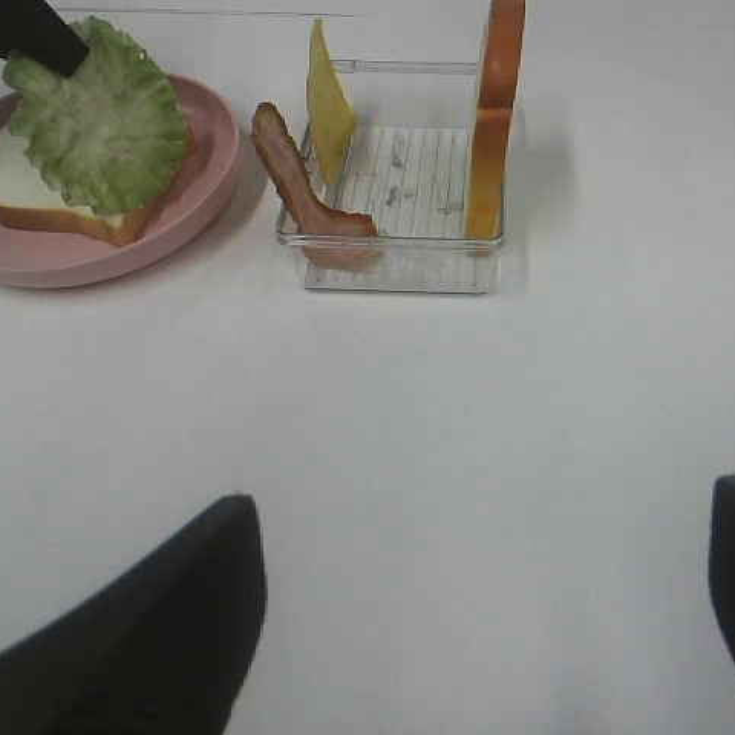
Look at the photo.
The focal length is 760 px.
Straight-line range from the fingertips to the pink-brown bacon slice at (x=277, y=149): 37 cm.
